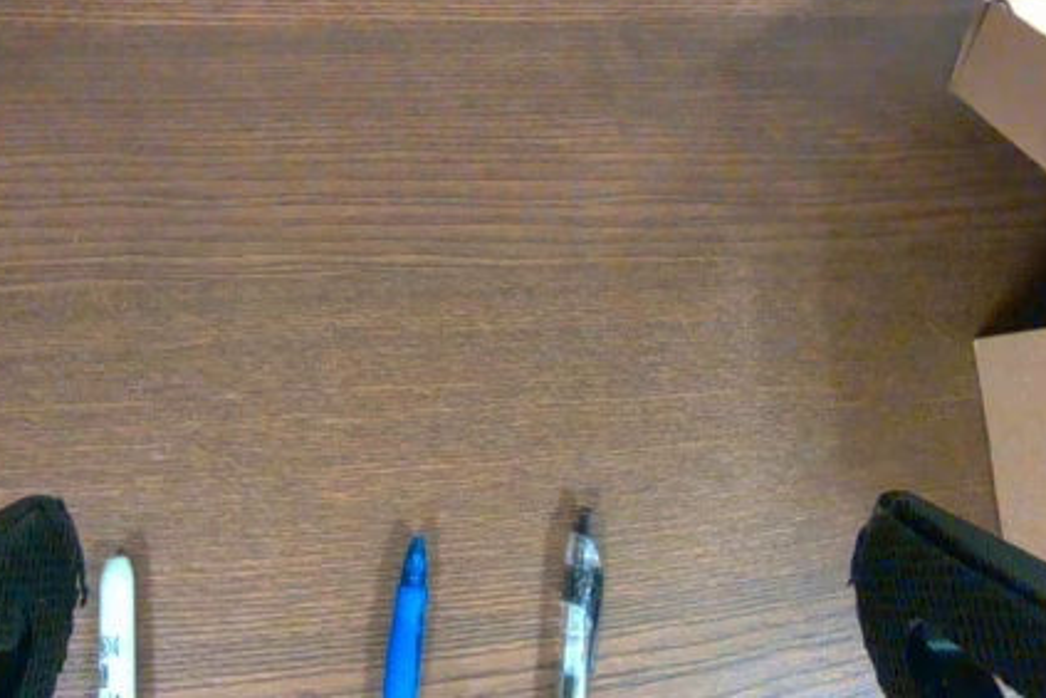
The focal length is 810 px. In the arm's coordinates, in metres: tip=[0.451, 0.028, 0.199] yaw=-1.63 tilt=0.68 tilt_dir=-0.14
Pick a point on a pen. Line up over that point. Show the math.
Pen: at (406, 644)
Spot straight below the gripper: (442, 468)
Offset right in the picture ≈ -0.011 m
Offset up in the picture ≈ -0.059 m
Picture right, in the arm's axes = (cos(yaw), sin(yaw)) = (cos(-1.63), sin(-1.63)) = (-0.059, -0.998)
Picture up, in the arm's axes = (-sin(yaw), cos(yaw)) = (0.998, -0.059)
Move = offset right · picture right + offset up · picture up = -0.011 · (-0.059, -0.998) + (-0.059) · (0.998, -0.059) = (-0.058, 0.014) m
Goal = tip + move = (0.451, 0.028) + (-0.058, 0.014) = (0.393, 0.042) m
Length of the move = √((-0.058)² + 0.014²) = 0.060 m
Already lined up (within 0.02 m)? 0.060 ≥ 0.02, so no
